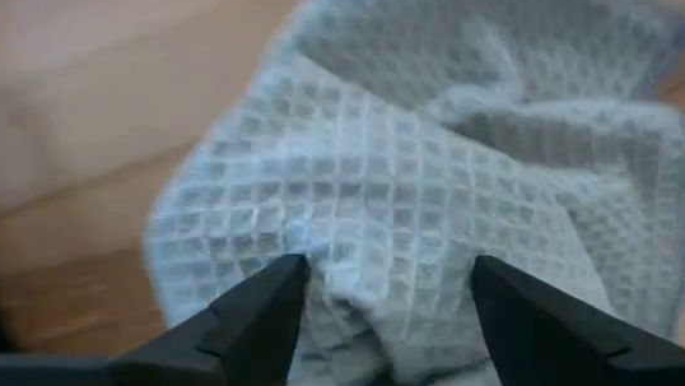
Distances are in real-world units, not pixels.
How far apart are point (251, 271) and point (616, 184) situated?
0.394 feet

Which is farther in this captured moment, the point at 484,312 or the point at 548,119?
the point at 548,119

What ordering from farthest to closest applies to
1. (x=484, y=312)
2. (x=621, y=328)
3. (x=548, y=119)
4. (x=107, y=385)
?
(x=548, y=119) > (x=484, y=312) > (x=621, y=328) > (x=107, y=385)

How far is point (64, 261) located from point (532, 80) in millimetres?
181

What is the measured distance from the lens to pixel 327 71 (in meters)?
0.125

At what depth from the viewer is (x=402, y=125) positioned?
11.7cm

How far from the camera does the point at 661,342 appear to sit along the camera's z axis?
0.198 feet

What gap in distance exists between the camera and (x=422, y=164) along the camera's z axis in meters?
0.111

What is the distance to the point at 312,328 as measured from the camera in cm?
11.0

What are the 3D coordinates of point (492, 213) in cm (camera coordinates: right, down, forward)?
(4.2, 0.6, 11.4)

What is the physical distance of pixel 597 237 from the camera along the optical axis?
5.17 inches

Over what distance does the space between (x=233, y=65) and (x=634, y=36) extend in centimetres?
13.4

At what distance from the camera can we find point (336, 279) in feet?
0.343

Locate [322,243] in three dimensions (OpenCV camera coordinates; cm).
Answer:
(-0.5, 1.3, 10.7)

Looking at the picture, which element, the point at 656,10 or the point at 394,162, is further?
the point at 656,10

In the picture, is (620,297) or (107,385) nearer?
(107,385)

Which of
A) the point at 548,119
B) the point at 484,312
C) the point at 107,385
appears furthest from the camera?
the point at 548,119

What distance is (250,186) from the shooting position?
112 millimetres

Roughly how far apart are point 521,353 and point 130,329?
14.8cm

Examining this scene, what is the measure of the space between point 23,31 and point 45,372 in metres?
0.147

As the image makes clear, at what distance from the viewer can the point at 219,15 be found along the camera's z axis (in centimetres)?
13.7

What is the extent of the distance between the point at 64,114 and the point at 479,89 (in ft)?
0.459

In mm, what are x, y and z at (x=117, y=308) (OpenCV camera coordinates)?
(-88, 45, 162)
